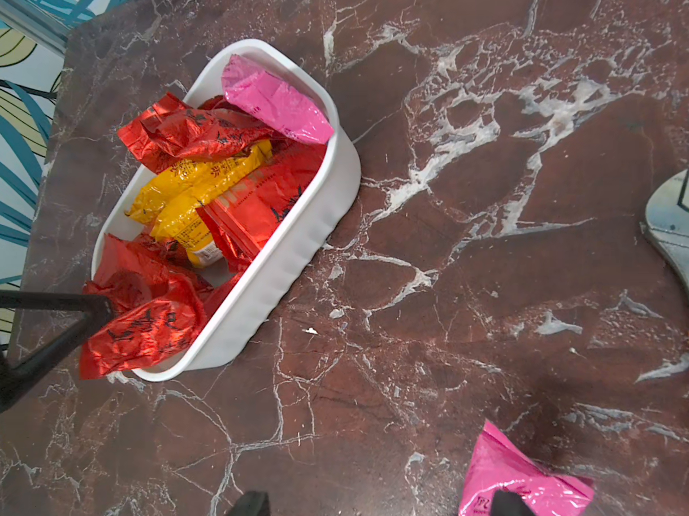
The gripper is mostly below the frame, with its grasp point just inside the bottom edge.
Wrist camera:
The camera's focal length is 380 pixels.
sideways and vertical correction to aim the gripper at the pink tea bag at pixel (256, 90), in inches? Just the number. Use signs: + is right and down.

(-2.9, -3.4)

From the fingertips, how far forward (along the gripper axis) is the pink tea bag at pixel (256, 90), in inches? Just the number.

7.4

